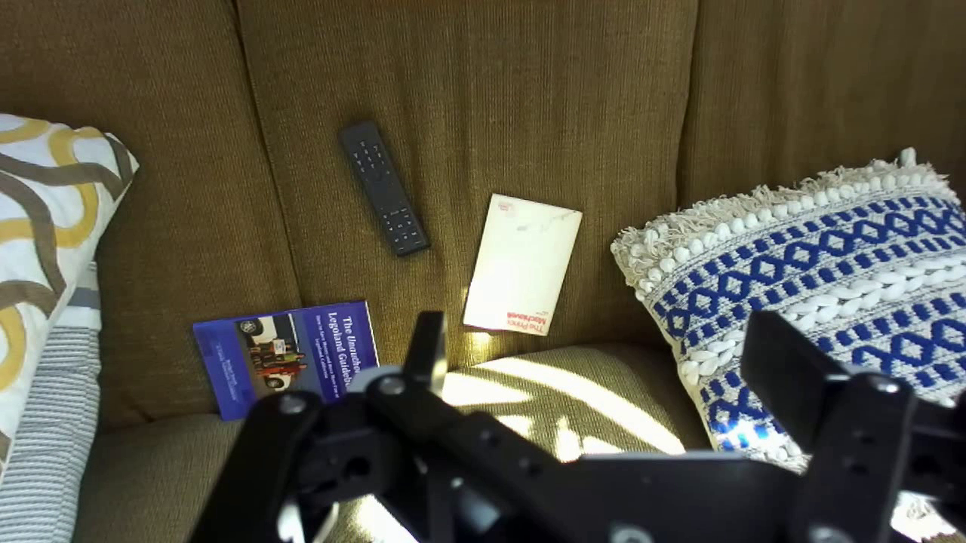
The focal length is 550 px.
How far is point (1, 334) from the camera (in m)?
0.477
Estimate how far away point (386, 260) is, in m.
0.740
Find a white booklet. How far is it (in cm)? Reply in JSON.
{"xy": [531, 228], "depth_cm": 74.0}
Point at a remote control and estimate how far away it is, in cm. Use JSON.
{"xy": [367, 153], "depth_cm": 67.3}
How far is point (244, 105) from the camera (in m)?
0.663
